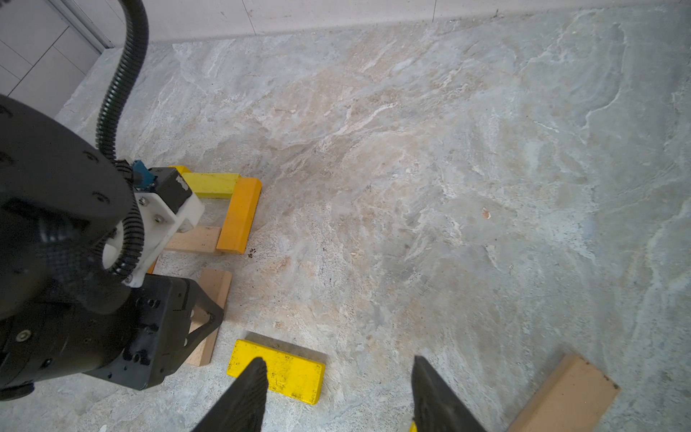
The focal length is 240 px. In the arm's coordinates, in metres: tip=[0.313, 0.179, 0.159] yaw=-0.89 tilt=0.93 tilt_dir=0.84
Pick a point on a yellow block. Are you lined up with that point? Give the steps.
Yellow block: at (287, 370)
Going straight down, the gripper lands at: (368, 361)
Gap right in the picture ≈ -0.073 m
Gap up in the picture ≈ -0.009 m
Picture right, in the arm's axes = (cos(yaw), sin(yaw)) = (cos(-0.89), sin(-0.89)) = (0.629, -0.777)
Picture up, in the arm's axes = (-sin(yaw), cos(yaw)) = (0.777, 0.629)
Move = gap right · picture right + gap up · picture up = -0.073 · (0.629, -0.777) + (-0.009) · (0.777, 0.629) = (-0.053, 0.051) m
New position = tip + move = (0.313, 0.179) + (-0.053, 0.051) = (0.260, 0.230) m
Distance to move = √((-0.053)² + 0.051²) = 0.074 m
Lined up (within 0.02 m)? 0.074 ≥ 0.02, so no
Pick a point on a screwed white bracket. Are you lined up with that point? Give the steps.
Screwed white bracket: at (168, 217)
Going straight down, the gripper lands at: (368, 361)
Gap right in the picture ≈ -0.144 m
Gap up in the picture ≈ 0.094 m
Picture right, in the arm's axes = (cos(yaw), sin(yaw)) = (cos(-0.89), sin(-0.89)) = (0.629, -0.777)
Picture up, in the arm's axes = (-sin(yaw), cos(yaw)) = (0.777, 0.629)
Move = gap right · picture right + gap up · picture up = -0.144 · (0.629, -0.777) + 0.094 · (0.777, 0.629) = (-0.018, 0.171) m
New position = tip + move = (0.313, 0.179) + (-0.018, 0.171) = (0.295, 0.350) m
Distance to move = √((-0.018)² + 0.171²) = 0.172 m
Lined up (within 0.02 m)? 0.172 ≥ 0.02, so no
